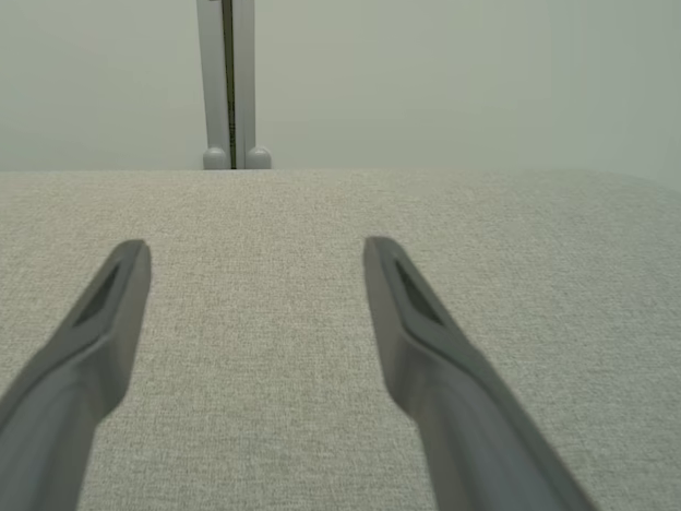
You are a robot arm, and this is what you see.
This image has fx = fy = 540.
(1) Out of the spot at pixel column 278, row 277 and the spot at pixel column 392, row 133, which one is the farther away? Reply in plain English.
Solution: The spot at pixel column 392, row 133 is deeper.
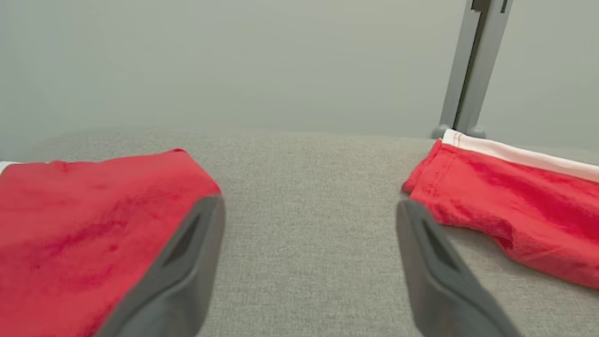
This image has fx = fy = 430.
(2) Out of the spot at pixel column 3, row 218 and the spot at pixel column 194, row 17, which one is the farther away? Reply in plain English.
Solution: The spot at pixel column 194, row 17 is deeper.
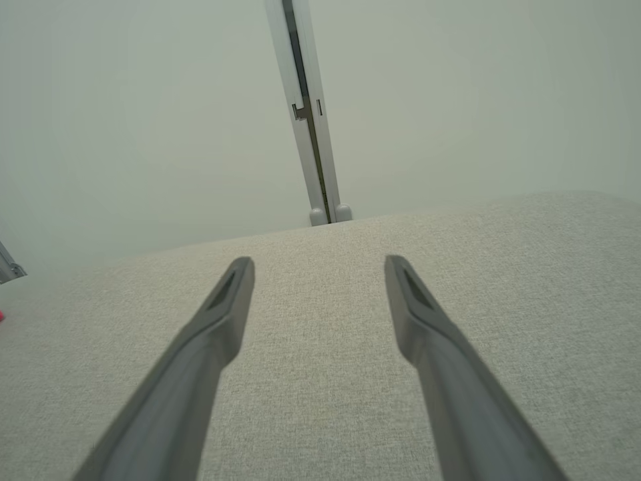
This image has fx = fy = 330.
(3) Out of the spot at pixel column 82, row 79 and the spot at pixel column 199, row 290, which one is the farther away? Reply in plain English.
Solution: The spot at pixel column 82, row 79 is deeper.
